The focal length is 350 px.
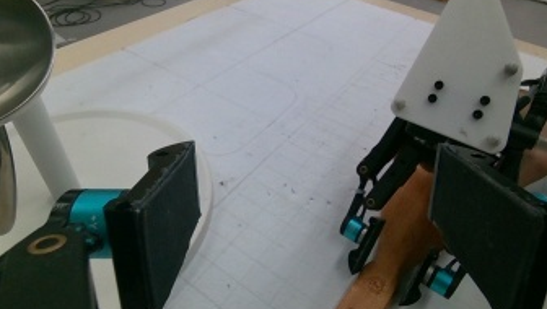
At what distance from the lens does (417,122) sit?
0.552 feet

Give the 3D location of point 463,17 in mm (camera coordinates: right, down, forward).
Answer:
(89, -65, 162)

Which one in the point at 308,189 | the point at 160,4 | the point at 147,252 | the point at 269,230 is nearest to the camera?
the point at 147,252

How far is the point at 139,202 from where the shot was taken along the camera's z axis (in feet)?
0.224

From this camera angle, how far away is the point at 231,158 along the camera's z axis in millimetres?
317

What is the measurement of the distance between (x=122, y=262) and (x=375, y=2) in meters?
0.734

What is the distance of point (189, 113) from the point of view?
0.359 meters

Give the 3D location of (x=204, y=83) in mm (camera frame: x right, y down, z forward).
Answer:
(-78, -80, 400)

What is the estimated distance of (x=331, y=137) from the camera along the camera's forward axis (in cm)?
34.8

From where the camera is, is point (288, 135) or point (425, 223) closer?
point (425, 223)

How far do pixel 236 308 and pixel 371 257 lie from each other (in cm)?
9.9

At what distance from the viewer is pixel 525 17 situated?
2.492 metres

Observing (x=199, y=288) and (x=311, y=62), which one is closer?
(x=199, y=288)

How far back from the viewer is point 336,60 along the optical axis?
0.462 meters

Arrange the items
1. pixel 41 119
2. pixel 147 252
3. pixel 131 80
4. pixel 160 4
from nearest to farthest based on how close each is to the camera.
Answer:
1. pixel 147 252
2. pixel 41 119
3. pixel 131 80
4. pixel 160 4

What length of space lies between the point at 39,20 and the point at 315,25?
45.4 centimetres

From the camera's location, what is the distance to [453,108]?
0.527ft

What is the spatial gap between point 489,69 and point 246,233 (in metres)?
0.186

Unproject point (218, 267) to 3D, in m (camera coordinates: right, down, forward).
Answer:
(-0.037, 0.076, 0.241)

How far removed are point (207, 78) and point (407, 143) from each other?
25.8 centimetres

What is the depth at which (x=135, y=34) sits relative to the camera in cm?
48.4

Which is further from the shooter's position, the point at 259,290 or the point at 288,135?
the point at 288,135

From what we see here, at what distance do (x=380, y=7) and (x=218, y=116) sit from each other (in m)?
0.471
